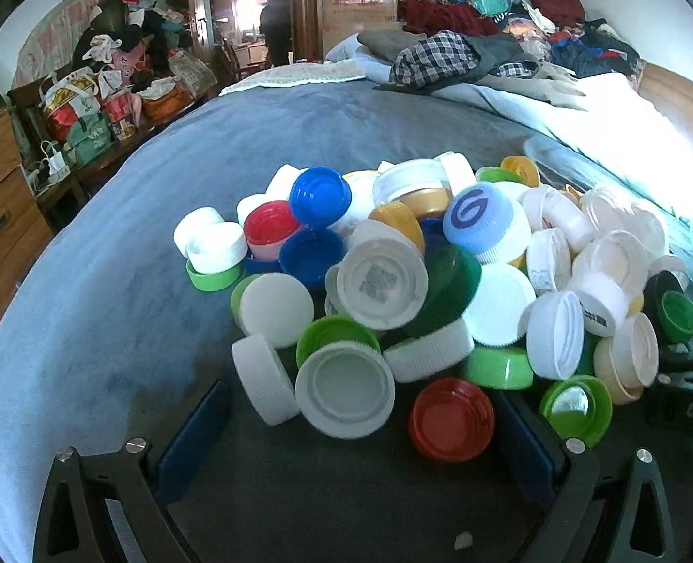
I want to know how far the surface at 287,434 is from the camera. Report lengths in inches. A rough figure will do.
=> Depth: 4in.
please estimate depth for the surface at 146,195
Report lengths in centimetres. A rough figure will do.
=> I'd say 24cm.
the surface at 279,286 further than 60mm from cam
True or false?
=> True
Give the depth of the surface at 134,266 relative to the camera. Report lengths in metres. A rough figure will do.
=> 0.16m, roughly.
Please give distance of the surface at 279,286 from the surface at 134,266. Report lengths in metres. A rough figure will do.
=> Around 0.13m, point to point.
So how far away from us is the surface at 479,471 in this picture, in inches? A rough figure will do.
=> 3in, roughly.
